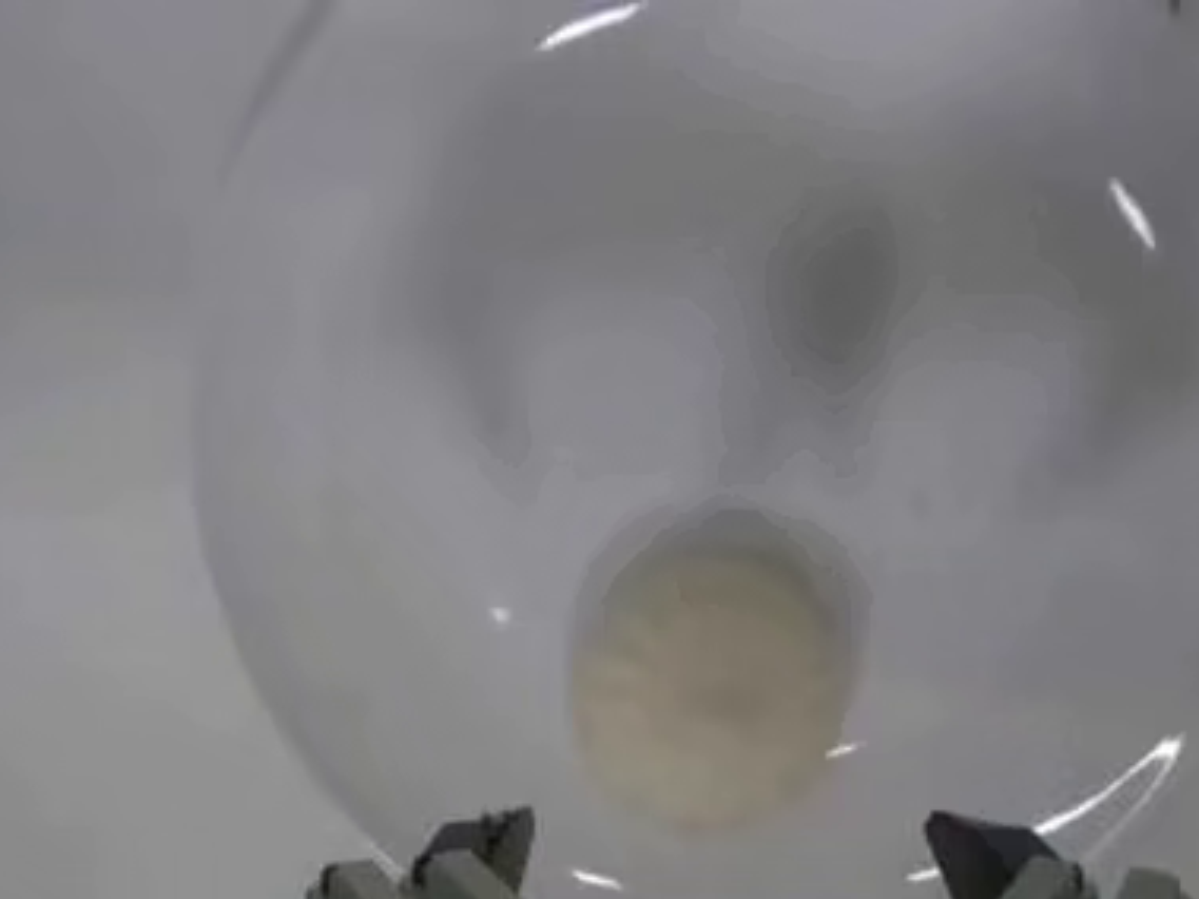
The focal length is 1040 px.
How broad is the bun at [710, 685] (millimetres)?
Something like 83 millimetres.
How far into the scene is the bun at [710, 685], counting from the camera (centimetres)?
Estimated at 31.2 centimetres.
